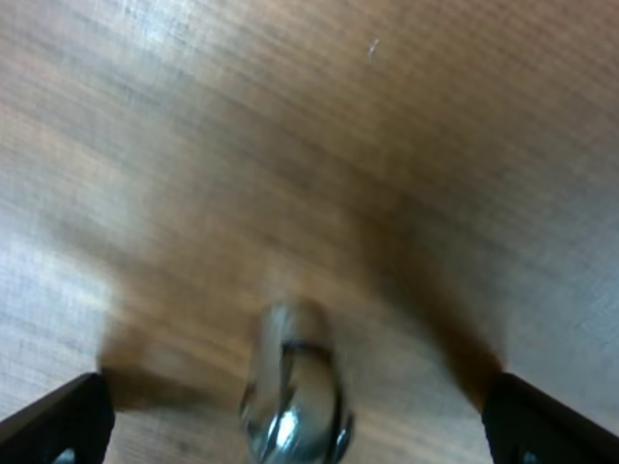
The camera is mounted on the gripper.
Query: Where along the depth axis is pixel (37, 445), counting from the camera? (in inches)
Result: 2.7 in.
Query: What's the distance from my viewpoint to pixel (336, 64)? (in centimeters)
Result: 7.7 cm.
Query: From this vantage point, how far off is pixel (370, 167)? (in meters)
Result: 0.083 m.
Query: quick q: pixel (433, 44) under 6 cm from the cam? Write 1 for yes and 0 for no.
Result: 0
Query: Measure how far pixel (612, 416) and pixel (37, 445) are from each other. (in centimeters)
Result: 11.6 cm.
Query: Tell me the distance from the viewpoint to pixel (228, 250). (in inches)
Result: 3.5 in.
